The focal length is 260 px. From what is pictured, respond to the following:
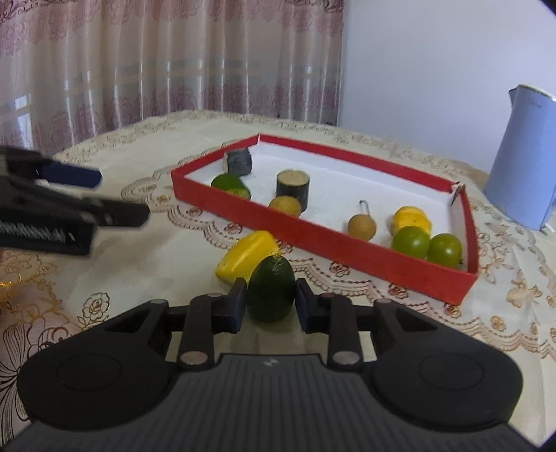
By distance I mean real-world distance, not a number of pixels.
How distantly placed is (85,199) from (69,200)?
1.4 cm

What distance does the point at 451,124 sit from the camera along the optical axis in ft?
2.732

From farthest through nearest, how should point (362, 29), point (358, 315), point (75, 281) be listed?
point (362, 29)
point (75, 281)
point (358, 315)

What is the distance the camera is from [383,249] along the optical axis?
0.580 feet

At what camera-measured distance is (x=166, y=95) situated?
0.870 m

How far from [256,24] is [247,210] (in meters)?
0.991

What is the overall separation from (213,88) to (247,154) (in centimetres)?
81.2

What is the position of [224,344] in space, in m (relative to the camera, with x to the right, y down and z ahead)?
(-0.027, 0.075, 0.144)

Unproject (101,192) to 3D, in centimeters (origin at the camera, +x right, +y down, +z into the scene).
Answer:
(-23.1, -3.9, 30.2)

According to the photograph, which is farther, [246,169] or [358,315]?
[246,169]

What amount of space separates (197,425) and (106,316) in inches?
6.10

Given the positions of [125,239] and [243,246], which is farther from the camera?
[125,239]

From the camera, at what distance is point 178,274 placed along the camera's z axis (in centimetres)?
19.3

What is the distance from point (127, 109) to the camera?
77.5 cm

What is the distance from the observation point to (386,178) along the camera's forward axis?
328 millimetres

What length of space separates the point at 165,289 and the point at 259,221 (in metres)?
0.101

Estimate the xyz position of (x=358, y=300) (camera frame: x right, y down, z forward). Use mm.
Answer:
(65, 59, 177)

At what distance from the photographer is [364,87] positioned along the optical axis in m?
1.108

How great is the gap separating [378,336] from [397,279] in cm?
12.6

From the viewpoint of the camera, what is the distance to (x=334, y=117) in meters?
1.314

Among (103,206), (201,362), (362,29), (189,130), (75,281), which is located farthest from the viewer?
(362,29)

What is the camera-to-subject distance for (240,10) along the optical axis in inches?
30.78

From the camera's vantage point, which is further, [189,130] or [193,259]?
[189,130]
